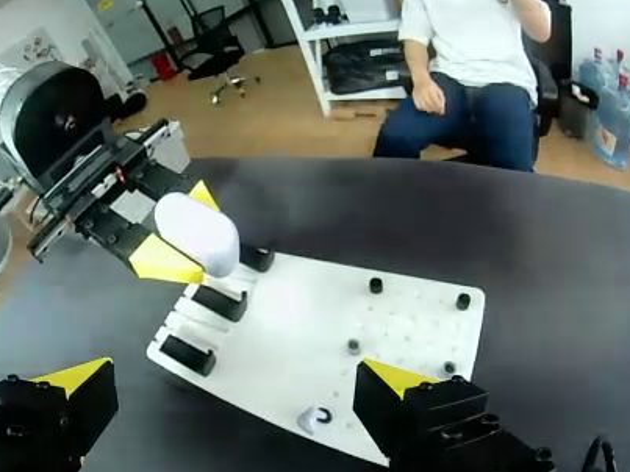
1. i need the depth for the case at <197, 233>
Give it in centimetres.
15.8 cm
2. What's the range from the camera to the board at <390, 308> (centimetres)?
27.8 cm
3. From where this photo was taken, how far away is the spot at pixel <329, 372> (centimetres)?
25.1 cm
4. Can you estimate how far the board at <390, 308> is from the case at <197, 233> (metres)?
0.184 m
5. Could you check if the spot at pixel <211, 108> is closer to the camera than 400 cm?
Yes
